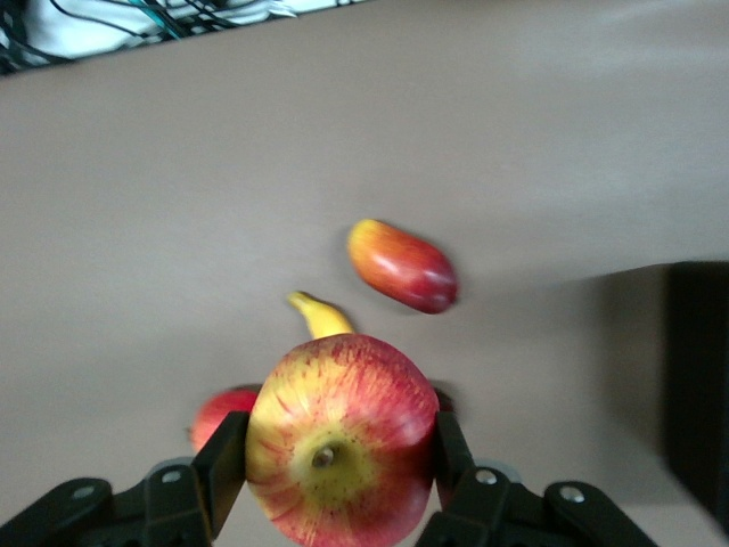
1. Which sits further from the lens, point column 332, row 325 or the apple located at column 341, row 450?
point column 332, row 325
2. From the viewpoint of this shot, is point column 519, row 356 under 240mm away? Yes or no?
no
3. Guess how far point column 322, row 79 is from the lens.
457mm
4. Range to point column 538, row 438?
474mm
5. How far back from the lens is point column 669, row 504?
474mm
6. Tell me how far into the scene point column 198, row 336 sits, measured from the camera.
481mm
